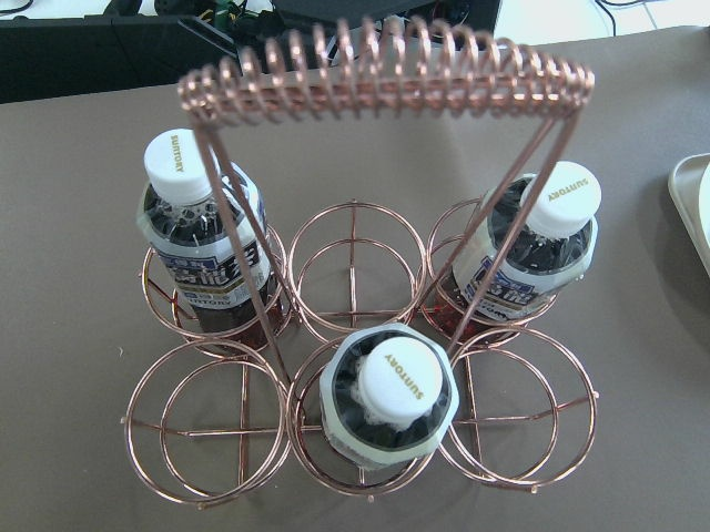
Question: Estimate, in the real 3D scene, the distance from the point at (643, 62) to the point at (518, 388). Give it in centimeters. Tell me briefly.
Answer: From the point at (643, 62) to the point at (518, 388) it is 37.2cm.

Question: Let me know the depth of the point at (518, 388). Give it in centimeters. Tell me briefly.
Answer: Along the camera's viewing axis, the point at (518, 388) is 40.6cm out.

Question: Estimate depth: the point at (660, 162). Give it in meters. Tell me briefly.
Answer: Along the camera's viewing axis, the point at (660, 162) is 0.485m out.

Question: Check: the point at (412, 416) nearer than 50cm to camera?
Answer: yes

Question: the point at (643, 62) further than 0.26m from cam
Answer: yes

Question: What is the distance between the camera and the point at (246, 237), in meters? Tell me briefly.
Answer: Relative to the camera, the point at (246, 237) sits at a depth of 0.261m.

